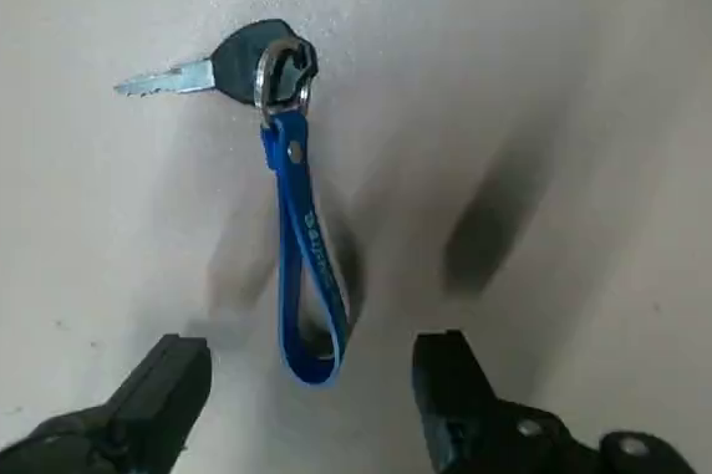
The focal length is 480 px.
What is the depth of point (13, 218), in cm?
16.7
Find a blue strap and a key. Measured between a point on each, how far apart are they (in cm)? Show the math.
Blue strap: at (303, 243), depth ≈ 15.9 cm
Key: at (228, 72), depth ≈ 15.7 cm
Gap in the image plane ≈ 6.1 cm
Depth gap = 15.9 - 15.7 = 0.2 cm
Straight-line distance = √(gap in the image plane² + depth gap²) = √(6.1² + 0.2²) = 6.1 cm
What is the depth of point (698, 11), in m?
0.16
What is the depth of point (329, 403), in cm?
18.8
